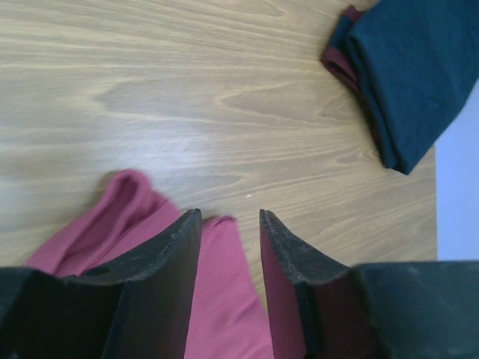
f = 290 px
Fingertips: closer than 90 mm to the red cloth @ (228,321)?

No

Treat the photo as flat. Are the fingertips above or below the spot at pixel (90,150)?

Below

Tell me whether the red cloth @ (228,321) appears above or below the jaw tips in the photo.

Below

